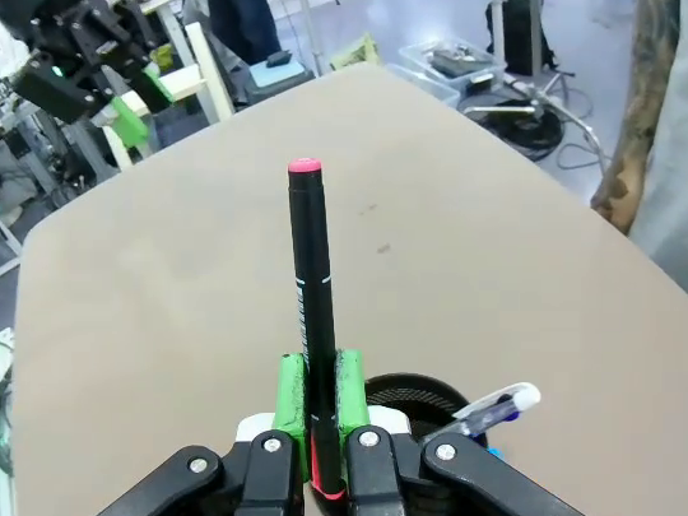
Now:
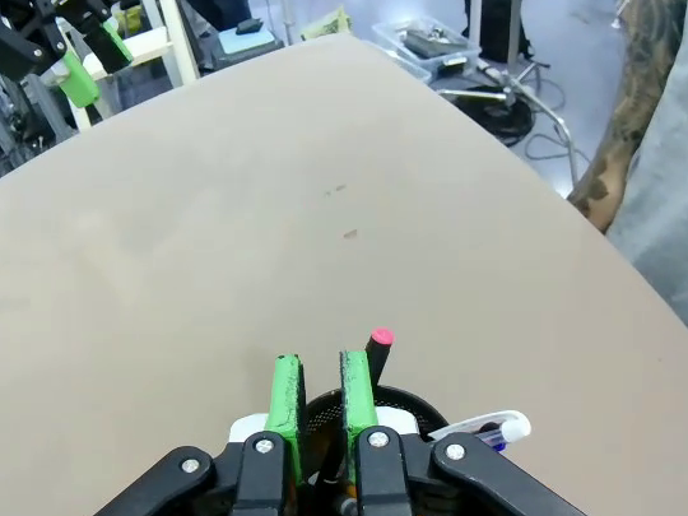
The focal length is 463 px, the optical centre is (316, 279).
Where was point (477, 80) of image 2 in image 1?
[505, 95]
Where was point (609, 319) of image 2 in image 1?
[630, 310]
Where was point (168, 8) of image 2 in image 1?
[199, 45]
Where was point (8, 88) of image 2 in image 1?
[45, 130]
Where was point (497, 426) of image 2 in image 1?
[510, 397]
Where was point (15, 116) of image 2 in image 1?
[54, 157]
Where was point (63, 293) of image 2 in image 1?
[117, 317]
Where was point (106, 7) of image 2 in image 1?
[145, 53]
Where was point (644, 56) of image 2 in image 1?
[648, 55]
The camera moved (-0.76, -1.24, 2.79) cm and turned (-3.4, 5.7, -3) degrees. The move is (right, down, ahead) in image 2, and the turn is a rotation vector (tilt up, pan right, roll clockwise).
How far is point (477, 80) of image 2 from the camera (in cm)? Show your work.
Same point in image 1: (505, 95)
Lens distortion: too large to triangulate
Depth ≈ 171.6 cm
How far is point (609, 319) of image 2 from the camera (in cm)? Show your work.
Same point in image 1: (630, 310)
Lens distortion: too large to triangulate
Depth ≈ 29.7 cm
